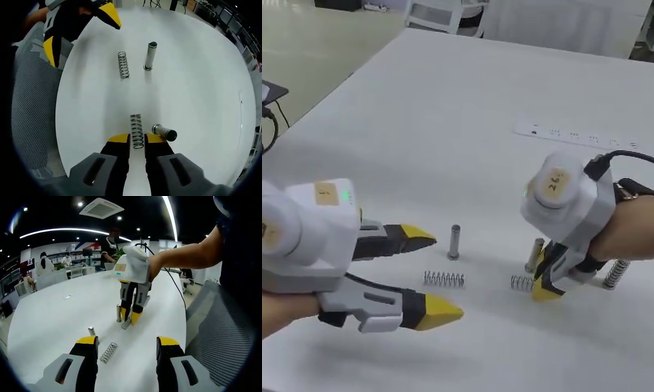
camera-to-point at [113, 339] distance: 19.6 cm
the point at [143, 317] distance from viewpoint: 28.4 cm
the point at [159, 279] observed depth: 84.7 cm
